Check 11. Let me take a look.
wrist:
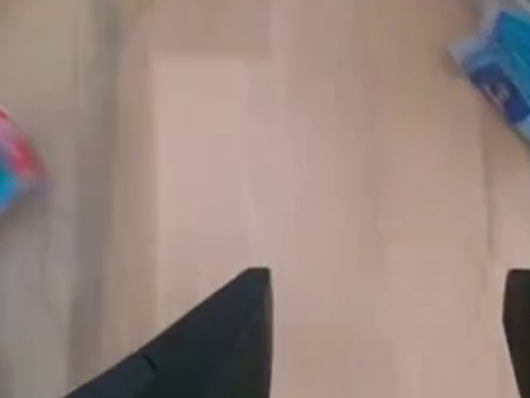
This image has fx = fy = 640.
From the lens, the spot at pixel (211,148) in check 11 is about 10.3 inches away.
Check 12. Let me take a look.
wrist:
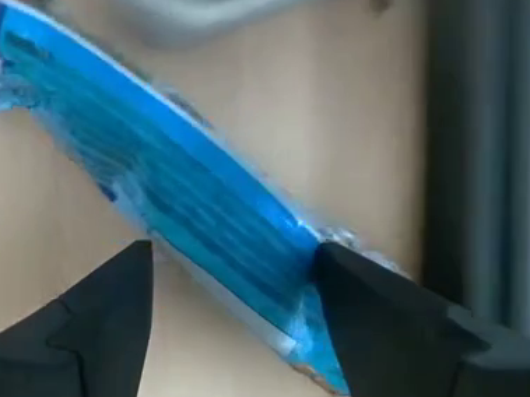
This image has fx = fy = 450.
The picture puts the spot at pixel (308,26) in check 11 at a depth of 10.7 inches.
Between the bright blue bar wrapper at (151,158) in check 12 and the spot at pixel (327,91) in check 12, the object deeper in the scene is the spot at pixel (327,91) in check 12.
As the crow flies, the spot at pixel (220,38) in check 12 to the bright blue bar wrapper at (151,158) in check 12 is 1.9 inches.
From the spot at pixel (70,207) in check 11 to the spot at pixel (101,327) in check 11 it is 1.9 inches.
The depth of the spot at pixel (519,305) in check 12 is 5.1 inches.
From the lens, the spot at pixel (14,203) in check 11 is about 9.8 inches away.
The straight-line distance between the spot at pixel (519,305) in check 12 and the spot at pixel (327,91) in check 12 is 3.0 inches.
